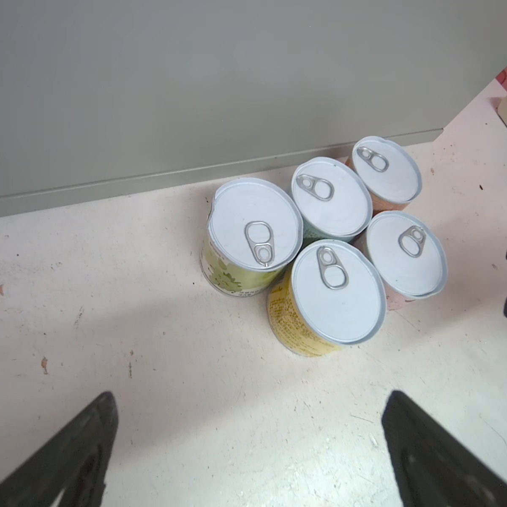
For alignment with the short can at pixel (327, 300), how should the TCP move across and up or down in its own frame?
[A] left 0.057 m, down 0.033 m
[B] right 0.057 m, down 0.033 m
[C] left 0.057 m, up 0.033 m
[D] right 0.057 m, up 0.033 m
[B]
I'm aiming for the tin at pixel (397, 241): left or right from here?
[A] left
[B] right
[B]
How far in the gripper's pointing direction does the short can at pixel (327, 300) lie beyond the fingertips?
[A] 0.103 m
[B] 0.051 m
[A]
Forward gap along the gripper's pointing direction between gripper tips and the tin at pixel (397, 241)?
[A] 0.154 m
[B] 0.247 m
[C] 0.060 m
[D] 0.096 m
[A]
